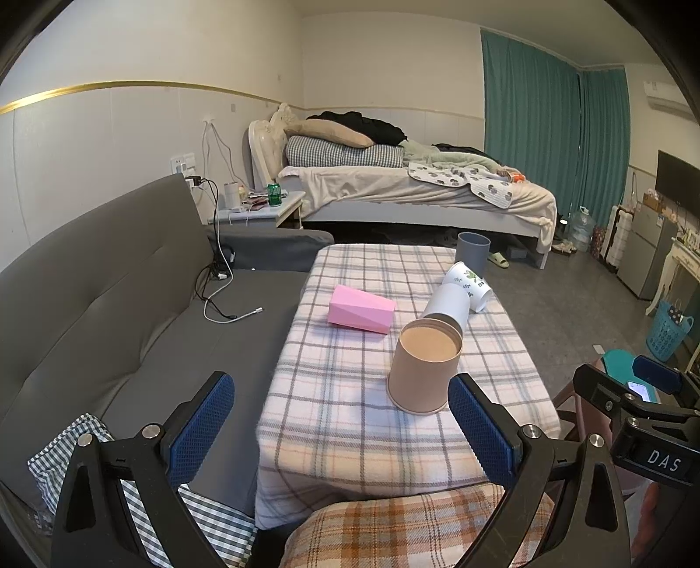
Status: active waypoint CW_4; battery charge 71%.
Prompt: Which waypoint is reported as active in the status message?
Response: CW_4

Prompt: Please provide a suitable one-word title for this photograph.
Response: Cups

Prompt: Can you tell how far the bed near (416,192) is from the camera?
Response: 1.529 metres.

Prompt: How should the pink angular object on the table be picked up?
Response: Grip it gently across its narrower sides and lift it straight up.

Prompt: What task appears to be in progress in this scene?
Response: Sorting or stacking tabletop items

